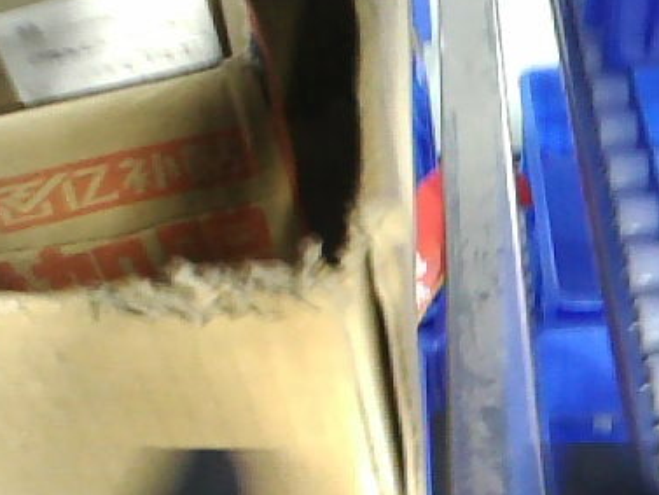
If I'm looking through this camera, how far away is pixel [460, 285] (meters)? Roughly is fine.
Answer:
About 0.38 m from the camera.
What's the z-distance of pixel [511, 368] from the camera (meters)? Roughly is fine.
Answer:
It's 0.35 m away.
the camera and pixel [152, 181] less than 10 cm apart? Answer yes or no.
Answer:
no
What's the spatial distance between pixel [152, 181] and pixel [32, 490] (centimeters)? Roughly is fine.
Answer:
About 10 cm apart.
